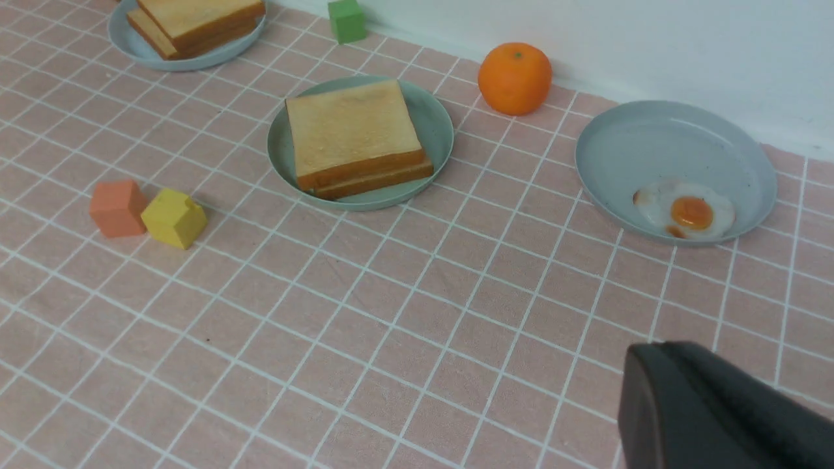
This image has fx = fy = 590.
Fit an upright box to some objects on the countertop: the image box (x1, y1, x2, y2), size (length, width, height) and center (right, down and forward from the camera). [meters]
1. yellow block: [141, 188, 207, 249]; [0.039, 0.037, 0.038]; [-0.216, -0.010, 0.540] m
2. orange block: [89, 179, 147, 238]; [0.038, 0.035, 0.040]; [-0.268, -0.021, 0.549] m

